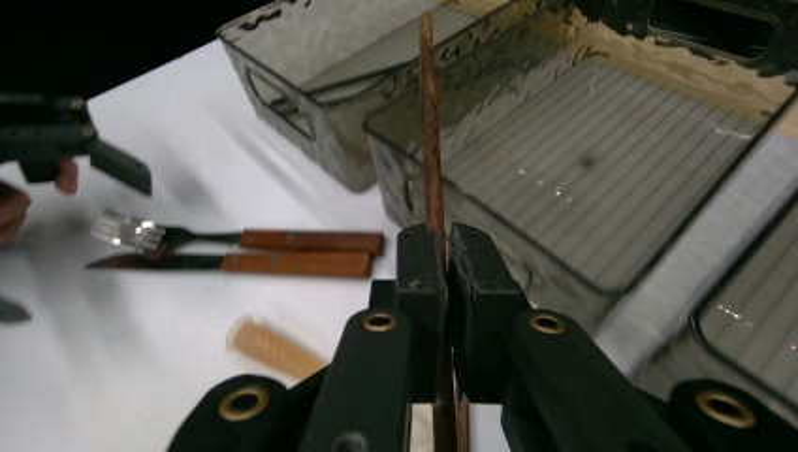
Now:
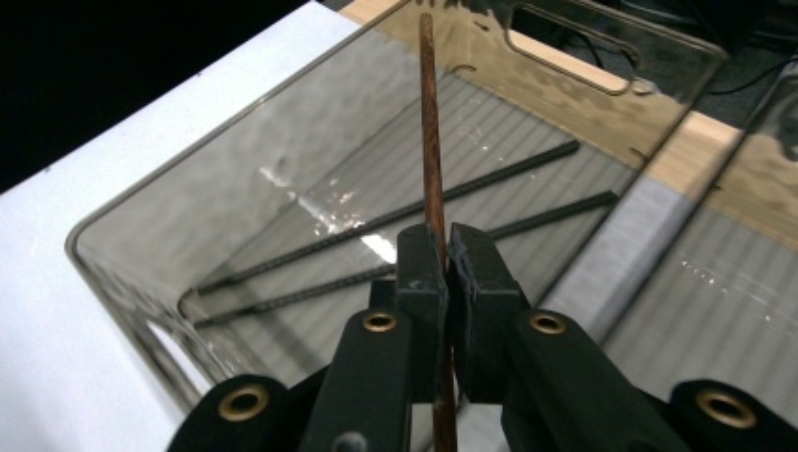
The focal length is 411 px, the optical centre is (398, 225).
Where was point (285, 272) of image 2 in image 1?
[324, 96]
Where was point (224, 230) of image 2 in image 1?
[290, 69]
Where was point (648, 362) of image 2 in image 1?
[538, 129]
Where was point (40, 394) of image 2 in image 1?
[179, 150]
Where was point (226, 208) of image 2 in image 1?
[293, 52]
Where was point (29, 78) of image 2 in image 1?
[166, 21]
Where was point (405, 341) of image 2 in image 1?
on the gripper
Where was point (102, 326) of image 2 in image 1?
[214, 124]
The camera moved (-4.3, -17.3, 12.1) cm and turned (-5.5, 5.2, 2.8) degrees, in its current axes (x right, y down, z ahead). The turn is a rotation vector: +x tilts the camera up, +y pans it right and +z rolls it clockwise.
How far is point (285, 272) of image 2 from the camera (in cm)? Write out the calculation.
Same point in image 1: (324, 96)
Lens distortion: small
Without the rotation = (324, 96) rotated by (5.5, -5.2, -2.8) degrees = (274, 53)
Disparity in y = 53 − 272 = -219 px
Pixels from centre = 53 − 225 = -172 px
Depth = (focal length × move down − pixels from centre × move ahead) ÷ disparity = (411 × (-17.3) − (-172) × 12.1) ÷ (-219) = (-7110.3 − (-2081.2)) ÷ (-219) = -5029.1 ÷ (-219) = 23.0 cm
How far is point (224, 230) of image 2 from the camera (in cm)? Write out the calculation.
Same point in image 1: (290, 69)
Lens distortion: small
Without the rotation = (290, 69) rotated by (5.5, -5.2, -2.8) degrees = (234, 23)
Disparity in y = 23 − 230 = -207 px
Pixels from centre = 23 − 225 = -202 px
Depth = (focal length × move down − pixels from centre × move ahead) ÷ disparity = (411 × (-17.3) − (-202) × 12.1) ÷ (-207) = (-7110.3 − (-2444.2)) ÷ (-207) = -4666.1 ÷ (-207) = 22.5 cm
